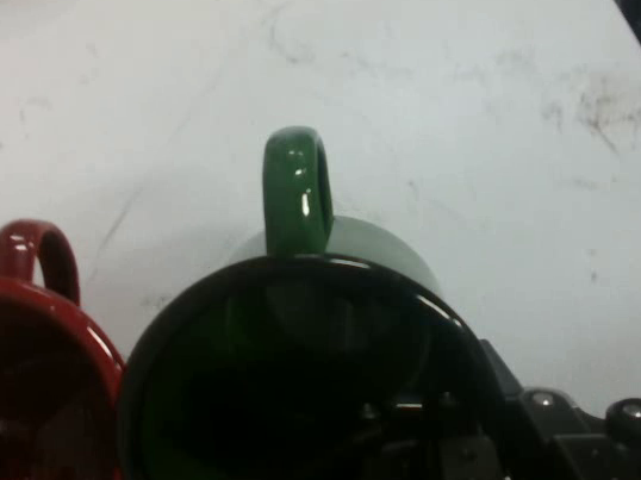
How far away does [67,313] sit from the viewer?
202mm

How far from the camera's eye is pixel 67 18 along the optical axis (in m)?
0.33

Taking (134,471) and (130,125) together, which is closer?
(134,471)

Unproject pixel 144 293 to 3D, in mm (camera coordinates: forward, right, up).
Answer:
(291, -70, -22)

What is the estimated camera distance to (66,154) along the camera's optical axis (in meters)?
0.31

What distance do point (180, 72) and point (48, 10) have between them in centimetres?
6.8

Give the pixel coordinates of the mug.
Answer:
[300, 405]

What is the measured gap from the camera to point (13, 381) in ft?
0.90

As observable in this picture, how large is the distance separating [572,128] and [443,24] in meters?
0.07

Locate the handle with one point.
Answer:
(296, 193)

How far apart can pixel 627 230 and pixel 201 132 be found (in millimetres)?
185

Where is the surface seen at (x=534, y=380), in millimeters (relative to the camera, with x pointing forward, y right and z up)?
(282, 84, -56)

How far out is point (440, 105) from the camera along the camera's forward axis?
316 millimetres

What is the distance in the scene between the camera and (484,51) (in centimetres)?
32.5

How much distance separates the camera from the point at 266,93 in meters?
0.32

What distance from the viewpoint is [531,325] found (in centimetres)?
28.8

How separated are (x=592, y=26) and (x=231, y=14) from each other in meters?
0.16

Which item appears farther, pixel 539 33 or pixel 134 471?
pixel 539 33

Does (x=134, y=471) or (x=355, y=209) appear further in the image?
(x=355, y=209)
